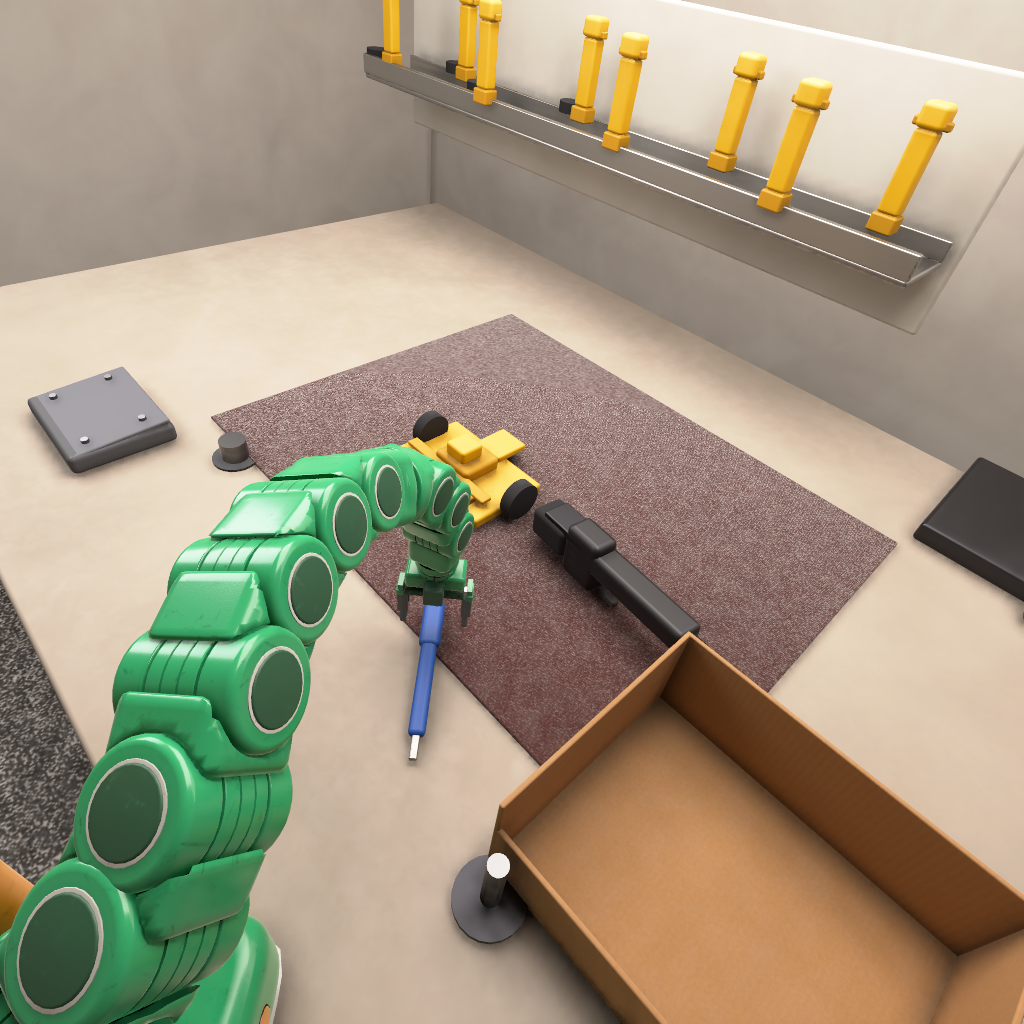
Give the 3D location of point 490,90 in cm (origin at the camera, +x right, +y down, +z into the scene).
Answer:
(-6.6, -129.7, 195.5)

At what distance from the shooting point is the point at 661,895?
87.1 centimetres

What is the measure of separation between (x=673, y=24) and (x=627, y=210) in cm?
48.8

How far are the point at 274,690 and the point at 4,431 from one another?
1.40 m

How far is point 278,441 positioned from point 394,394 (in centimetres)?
33.4

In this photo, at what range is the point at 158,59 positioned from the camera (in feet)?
8.65

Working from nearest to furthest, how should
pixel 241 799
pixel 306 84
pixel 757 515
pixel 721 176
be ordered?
pixel 241 799
pixel 757 515
pixel 721 176
pixel 306 84

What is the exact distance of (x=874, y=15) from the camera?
2024 mm

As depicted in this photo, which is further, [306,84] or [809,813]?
[306,84]

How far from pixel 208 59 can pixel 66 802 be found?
294.1cm

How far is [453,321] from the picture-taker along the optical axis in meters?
2.01

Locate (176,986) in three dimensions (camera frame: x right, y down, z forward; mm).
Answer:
(-224, 317, 425)

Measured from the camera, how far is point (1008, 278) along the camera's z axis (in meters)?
2.06

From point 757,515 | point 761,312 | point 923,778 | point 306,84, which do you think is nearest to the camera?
point 923,778

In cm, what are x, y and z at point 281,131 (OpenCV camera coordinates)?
(-113.4, -187.1, 312.4)

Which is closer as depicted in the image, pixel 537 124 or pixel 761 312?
pixel 537 124

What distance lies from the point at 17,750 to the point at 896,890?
194.6 centimetres

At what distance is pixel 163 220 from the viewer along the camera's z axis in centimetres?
298.5

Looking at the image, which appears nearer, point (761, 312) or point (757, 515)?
point (757, 515)

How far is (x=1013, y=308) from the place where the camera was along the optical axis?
2080 mm

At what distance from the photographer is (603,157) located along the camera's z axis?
5.820 feet

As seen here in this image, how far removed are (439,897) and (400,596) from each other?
17.05 inches

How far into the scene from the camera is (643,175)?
1.71 m
